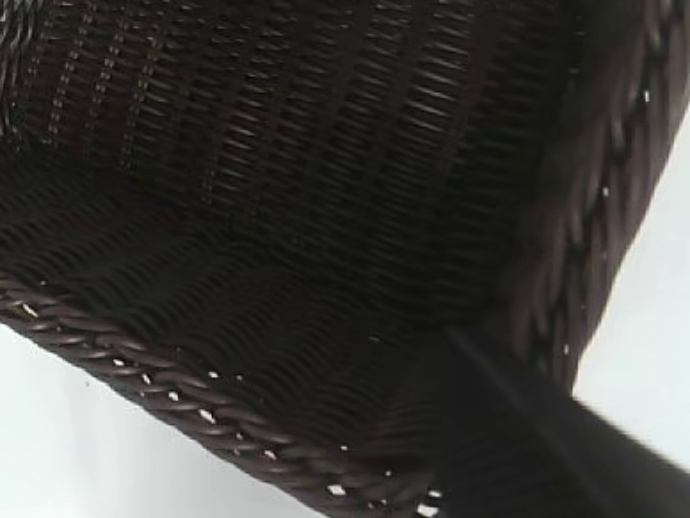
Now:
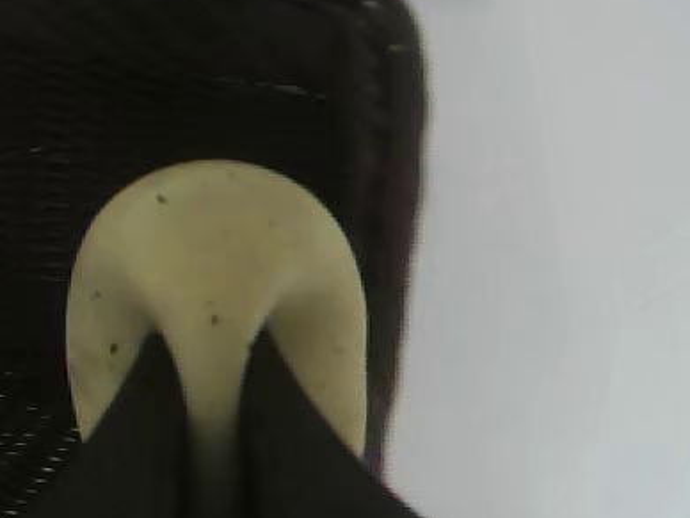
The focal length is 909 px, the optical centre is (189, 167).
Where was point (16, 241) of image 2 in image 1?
[213, 108]
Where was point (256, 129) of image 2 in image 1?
[485, 28]
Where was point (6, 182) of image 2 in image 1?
[213, 52]
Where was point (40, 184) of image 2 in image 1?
[247, 57]
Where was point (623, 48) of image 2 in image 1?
out of view
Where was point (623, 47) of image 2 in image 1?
out of view
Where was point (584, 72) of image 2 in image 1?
out of view
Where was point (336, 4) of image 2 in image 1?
out of view
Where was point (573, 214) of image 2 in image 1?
out of view
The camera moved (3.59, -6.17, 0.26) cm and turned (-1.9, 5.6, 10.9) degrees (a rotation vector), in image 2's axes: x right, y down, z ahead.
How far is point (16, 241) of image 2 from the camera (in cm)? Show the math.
In image 1: (213, 108)
Lens distortion: small
Corrected for the turn = (213, 108) rotated by (1.9, -5.6, -10.9) degrees = (110, 83)
Shift in y = 83 − 241 = -158 px
Pixels from centre = 83 − 167 = -84 px
Depth = (focal length × move down − pixels from centre × move ahead) ÷ shift = (909 × (-6.17) − (-84) × 0.26) ÷ (-158) = (-5608.53 − (-21.84)) ÷ (-158) = -5586.69 ÷ (-158) = 35.4 cm
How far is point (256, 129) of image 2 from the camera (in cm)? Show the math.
In image 1: (485, 28)
Lens distortion: small
Corrected for the turn = (485, 28) rotated by (1.9, -5.6, -10.9) degrees = (358, -43)
Shift in y = -43 − 129 = -172 px
Pixels from centre = -43 − 167 = -210 px
Depth = (focal length × move down − pixels from centre × move ahead) ÷ shift = (909 × (-6.17) − (-210) × 0.26) ÷ (-172) = (-5608.53 − (-54.6)) ÷ (-172) = -5553.93 ÷ (-172) = 32.3 cm
